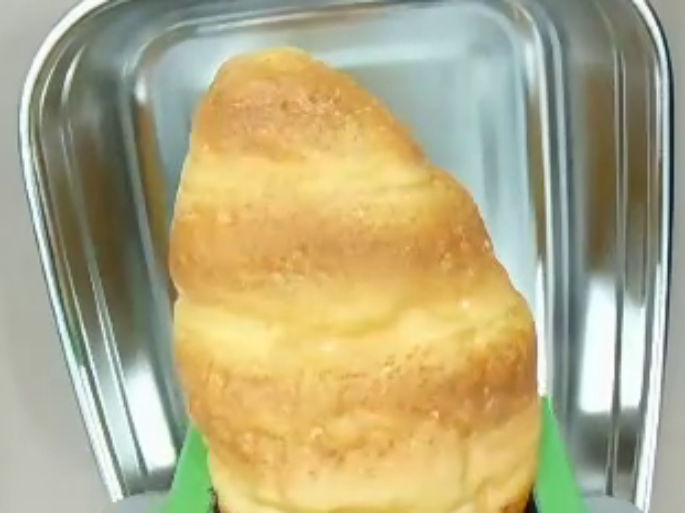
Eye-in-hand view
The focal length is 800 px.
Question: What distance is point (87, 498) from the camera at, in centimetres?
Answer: Somewhere near 23.8 cm.

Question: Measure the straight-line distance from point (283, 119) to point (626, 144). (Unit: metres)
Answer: 0.091 m or so.

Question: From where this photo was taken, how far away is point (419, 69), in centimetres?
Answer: About 19.5 cm from the camera.

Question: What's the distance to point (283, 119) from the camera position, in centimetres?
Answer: Looks like 10.5 cm.

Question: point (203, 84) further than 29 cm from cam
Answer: no

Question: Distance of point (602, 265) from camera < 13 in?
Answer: yes

